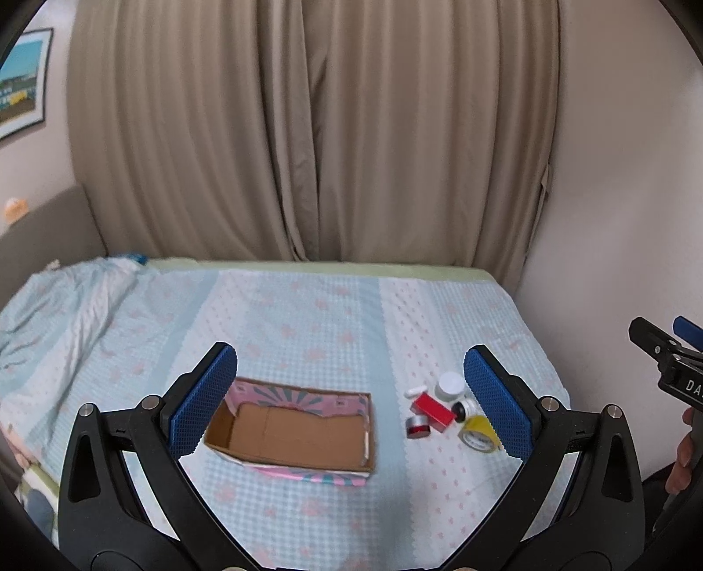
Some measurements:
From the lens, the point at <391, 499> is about 14.6in away.
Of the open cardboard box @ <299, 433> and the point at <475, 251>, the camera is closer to the open cardboard box @ <299, 433>.
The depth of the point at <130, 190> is 32.4in.
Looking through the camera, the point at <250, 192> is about 35.7in away.
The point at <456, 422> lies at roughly 20.2in from the camera.
